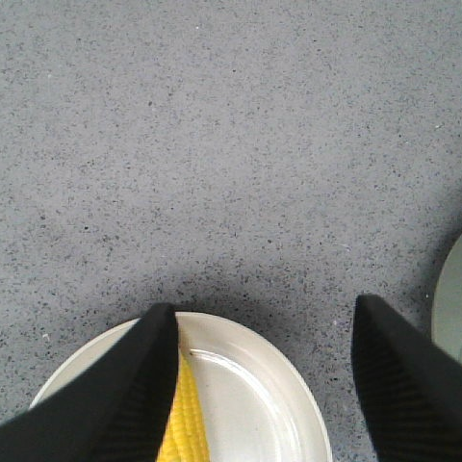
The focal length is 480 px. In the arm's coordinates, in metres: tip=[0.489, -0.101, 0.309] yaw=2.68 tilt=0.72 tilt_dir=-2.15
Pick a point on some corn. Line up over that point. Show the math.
Corn: pixel (184, 443)
Spot straight below the gripper: (222, 360)
Offset right in the image ≈ -0.022 m
Offset up in the image ≈ -0.047 m
Image right, in the arm's axes = (cos(yaw), sin(yaw)) = (cos(2.68), sin(2.68)) = (-0.895, 0.445)
Image up, in the arm's axes = (-sin(yaw), cos(yaw)) = (-0.445, -0.895)
Move = offset right × image right + offset up × image up = -0.022 × (-0.895, 0.445) + (-0.047) × (-0.445, -0.895) = (0.041, 0.032) m
Goal = tip + move = (0.489, -0.101) + (0.041, 0.032) = (0.530, -0.069) m
Distance to move = √(0.041² + 0.032²) = 0.052 m
Lined up before the move (within 0.02 m)? 0.052 ≥ 0.02, so no
